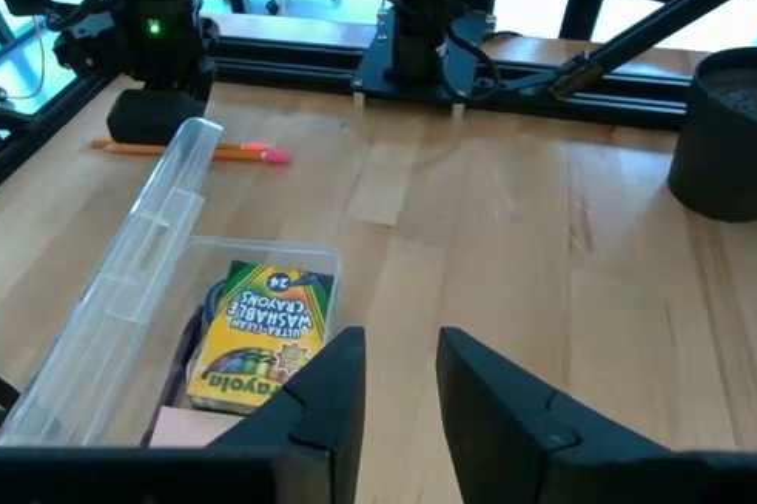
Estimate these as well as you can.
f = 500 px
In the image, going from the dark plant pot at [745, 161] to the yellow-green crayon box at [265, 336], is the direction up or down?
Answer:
down
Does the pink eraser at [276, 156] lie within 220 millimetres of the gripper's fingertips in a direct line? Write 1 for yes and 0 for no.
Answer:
0
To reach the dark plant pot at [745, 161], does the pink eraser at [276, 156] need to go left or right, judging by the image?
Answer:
right
